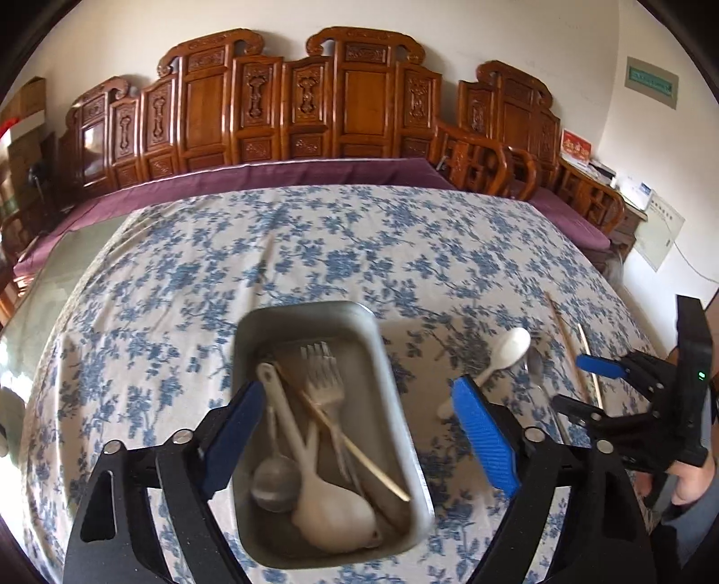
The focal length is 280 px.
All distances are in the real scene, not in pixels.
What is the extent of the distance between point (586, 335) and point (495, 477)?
39.5 cm

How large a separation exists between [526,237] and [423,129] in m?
0.85

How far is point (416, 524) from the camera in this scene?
0.492 feet

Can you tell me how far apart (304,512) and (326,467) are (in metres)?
0.05

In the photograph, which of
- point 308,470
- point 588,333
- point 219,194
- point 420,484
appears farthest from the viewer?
point 219,194

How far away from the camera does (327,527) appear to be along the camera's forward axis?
0.473 feet

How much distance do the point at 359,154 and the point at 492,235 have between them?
830 millimetres

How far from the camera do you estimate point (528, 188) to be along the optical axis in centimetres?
70.4

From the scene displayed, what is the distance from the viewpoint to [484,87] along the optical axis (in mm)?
925

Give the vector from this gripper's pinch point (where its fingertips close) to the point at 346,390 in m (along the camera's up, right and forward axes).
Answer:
(-0.043, -0.011, 0.114)

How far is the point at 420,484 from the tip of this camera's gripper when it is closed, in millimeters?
90

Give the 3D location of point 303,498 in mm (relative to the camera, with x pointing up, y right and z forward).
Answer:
(-135, -39, 156)

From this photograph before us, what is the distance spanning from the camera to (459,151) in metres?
0.87

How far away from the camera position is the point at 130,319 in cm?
27.1

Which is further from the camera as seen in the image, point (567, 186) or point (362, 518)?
point (567, 186)

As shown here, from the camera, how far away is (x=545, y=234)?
531 mm

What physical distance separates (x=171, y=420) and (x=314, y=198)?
0.45 m

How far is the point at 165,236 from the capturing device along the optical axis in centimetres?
40.3

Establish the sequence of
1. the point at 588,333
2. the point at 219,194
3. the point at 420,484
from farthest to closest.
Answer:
the point at 219,194
the point at 588,333
the point at 420,484

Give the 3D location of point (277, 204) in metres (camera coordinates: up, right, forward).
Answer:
(0.194, -0.156, 0.488)

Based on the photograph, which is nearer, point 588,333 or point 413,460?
point 413,460

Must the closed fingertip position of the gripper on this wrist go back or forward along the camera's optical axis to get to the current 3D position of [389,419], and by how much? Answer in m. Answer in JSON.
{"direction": "forward", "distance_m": 0.087}

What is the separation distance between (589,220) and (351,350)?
148.1 cm

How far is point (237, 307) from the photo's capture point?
0.995ft

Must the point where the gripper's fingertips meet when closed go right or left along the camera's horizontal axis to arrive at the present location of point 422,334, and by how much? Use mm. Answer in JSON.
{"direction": "right", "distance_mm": 71}

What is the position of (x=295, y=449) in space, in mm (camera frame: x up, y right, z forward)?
(-114, -51, 194)
